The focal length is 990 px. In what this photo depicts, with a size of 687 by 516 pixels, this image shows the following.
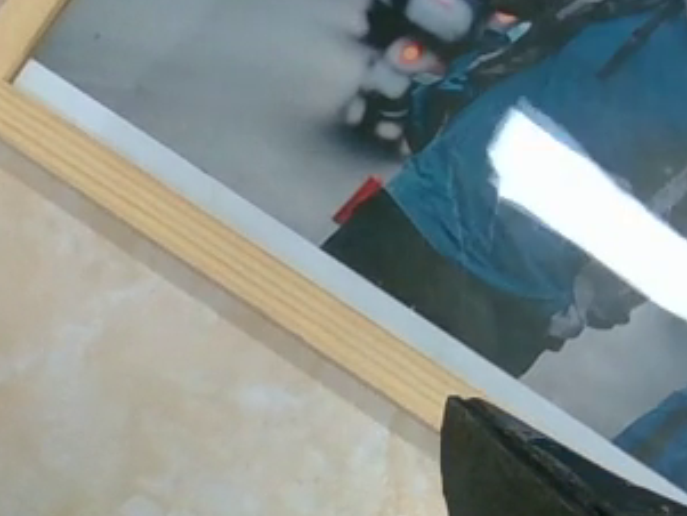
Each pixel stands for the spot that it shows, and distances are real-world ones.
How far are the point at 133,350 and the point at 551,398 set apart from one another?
0.161 m

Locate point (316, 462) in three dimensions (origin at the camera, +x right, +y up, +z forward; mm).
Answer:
(-12, -79, 383)

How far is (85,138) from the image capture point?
1.314 feet

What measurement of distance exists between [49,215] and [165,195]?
49mm

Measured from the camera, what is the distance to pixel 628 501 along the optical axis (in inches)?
4.33

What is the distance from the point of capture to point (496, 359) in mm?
386

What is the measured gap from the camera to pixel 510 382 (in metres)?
0.386

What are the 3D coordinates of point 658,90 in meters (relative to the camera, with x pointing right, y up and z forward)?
(0.118, 0.064, 0.411)

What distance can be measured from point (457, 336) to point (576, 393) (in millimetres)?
49

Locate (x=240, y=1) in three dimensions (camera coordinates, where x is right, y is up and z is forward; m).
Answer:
(-0.043, 0.106, 0.410)

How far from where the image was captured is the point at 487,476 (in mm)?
134

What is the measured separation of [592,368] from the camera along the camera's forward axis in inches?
15.34

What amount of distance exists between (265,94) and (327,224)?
0.195ft

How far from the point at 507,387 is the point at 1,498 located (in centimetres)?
20.1

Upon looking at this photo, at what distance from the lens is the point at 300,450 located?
38.3cm

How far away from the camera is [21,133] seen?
0.399 m

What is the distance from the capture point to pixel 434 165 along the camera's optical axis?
0.399m

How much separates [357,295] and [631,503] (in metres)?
0.282
